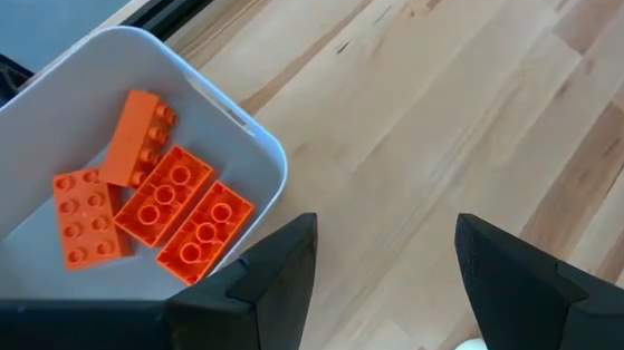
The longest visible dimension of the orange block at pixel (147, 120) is 65 millimeters.
